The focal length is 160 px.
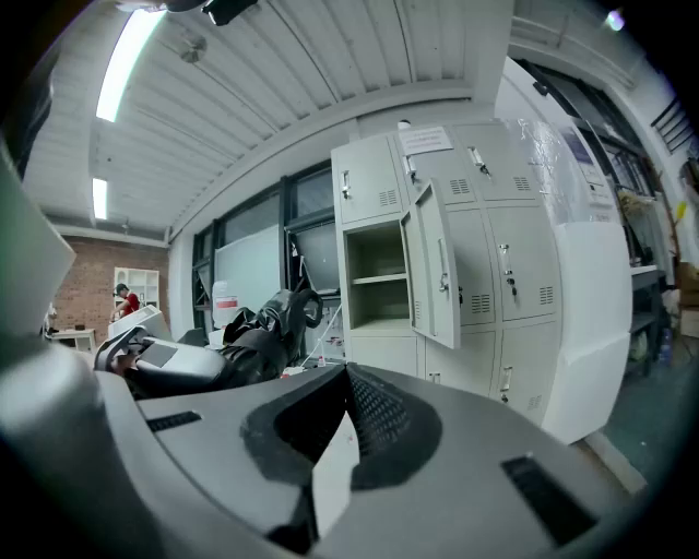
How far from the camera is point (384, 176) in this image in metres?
0.629

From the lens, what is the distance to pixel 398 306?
0.961 meters

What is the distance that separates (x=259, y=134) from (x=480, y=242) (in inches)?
92.42

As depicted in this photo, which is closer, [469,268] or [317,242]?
[469,268]

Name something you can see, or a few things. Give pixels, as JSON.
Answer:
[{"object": "umbrella", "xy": [257, 339]}]

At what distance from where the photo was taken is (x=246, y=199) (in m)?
2.199

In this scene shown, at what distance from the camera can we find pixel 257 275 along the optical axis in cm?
192.6

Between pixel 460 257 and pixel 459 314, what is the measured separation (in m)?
0.273

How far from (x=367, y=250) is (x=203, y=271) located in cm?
336.3

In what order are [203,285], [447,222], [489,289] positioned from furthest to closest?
1. [203,285]
2. [489,289]
3. [447,222]

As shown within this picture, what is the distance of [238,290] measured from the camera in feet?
4.644

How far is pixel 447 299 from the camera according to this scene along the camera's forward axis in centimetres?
36.3

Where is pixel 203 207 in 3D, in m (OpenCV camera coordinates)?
(-2.525, -1.228, 2.165)

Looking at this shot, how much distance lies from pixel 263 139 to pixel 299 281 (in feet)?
5.811

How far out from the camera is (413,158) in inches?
23.05

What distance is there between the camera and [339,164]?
71.4 centimetres

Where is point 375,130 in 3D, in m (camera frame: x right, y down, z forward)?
(0.231, -1.372, 1.211)

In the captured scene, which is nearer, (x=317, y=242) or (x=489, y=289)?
(x=489, y=289)
